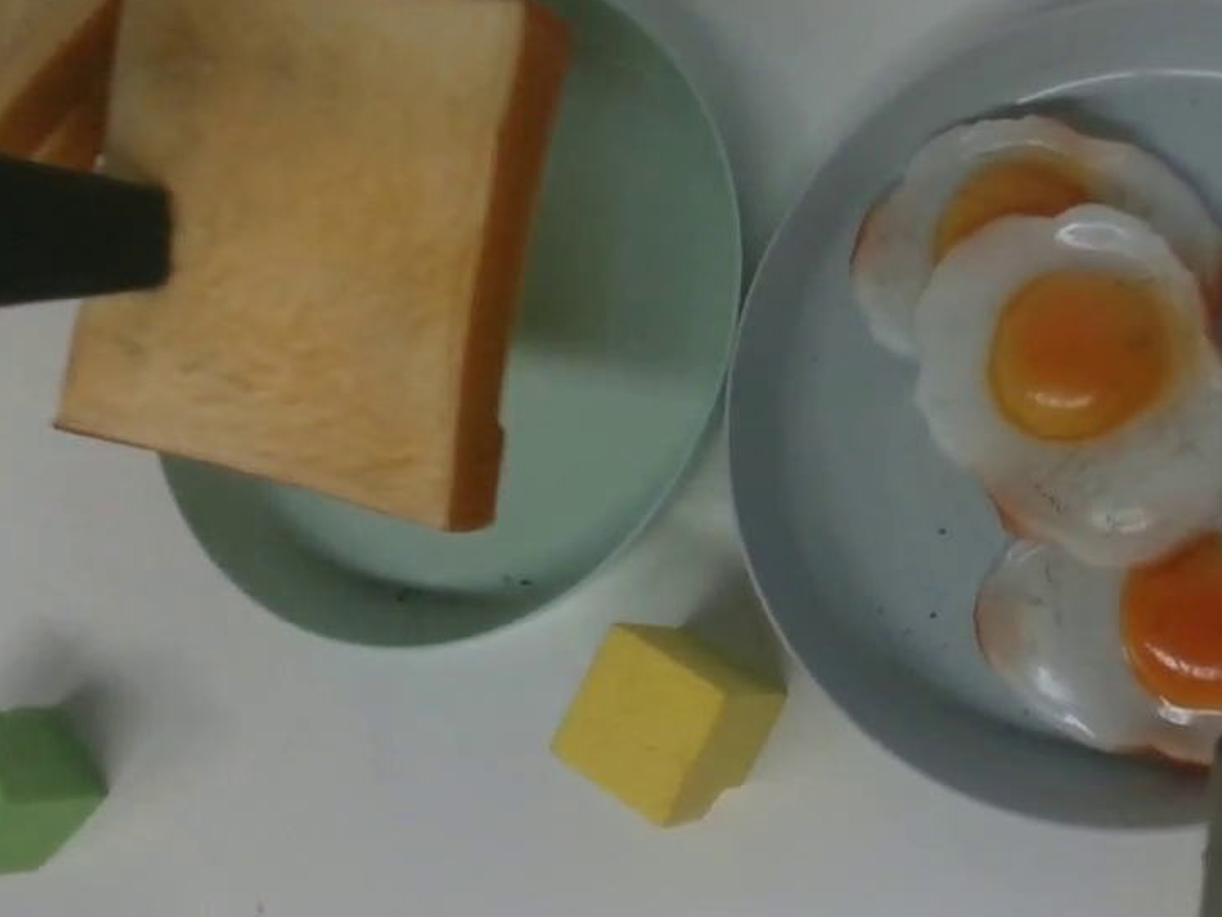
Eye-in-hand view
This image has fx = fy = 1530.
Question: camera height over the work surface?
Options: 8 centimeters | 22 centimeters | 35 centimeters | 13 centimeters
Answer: 35 centimeters

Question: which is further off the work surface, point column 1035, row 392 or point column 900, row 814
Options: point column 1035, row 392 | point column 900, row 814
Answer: point column 1035, row 392

